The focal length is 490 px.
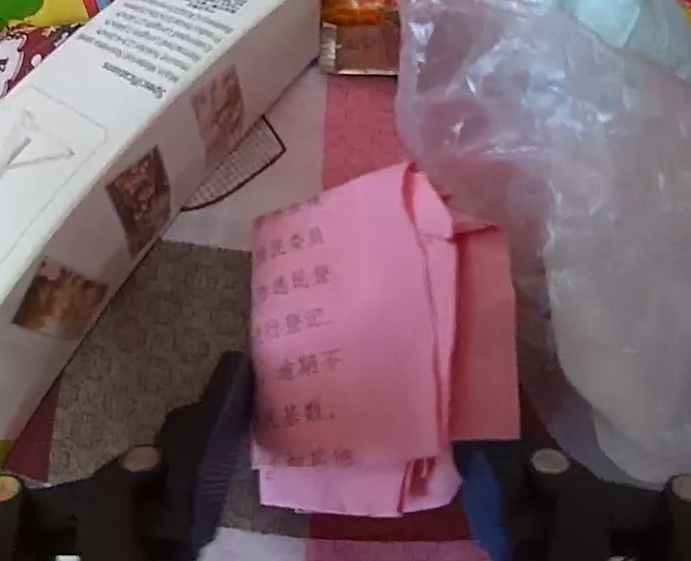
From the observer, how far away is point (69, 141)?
10.2 cm

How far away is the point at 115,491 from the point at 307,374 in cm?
4.8

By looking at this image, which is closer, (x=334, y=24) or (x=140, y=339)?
(x=140, y=339)

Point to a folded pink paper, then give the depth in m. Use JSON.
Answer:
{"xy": [361, 336], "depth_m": 0.097}

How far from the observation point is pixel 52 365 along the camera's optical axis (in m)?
0.112

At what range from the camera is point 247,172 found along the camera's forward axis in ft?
0.490

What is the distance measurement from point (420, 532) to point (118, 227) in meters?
0.111

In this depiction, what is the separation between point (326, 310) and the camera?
4.05 inches

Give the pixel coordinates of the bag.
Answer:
(583, 194)

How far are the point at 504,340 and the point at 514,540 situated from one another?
4.1cm

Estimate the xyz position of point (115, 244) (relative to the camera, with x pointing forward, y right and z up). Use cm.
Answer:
(11.5, -5.9, 0.9)

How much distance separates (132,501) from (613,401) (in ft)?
0.347

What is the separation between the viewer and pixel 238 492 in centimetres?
11.5

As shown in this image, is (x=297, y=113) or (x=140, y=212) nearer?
(x=140, y=212)

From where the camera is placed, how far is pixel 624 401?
10.2 cm

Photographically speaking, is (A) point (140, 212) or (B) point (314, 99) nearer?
(A) point (140, 212)

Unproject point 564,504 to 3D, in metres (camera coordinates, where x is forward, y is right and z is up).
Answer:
(0.069, 0.036, -0.038)

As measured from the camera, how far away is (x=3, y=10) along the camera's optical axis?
15.6 centimetres

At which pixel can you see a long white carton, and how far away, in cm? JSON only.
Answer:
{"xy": [84, 178], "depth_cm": 9.9}

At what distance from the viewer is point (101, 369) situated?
0.122 m
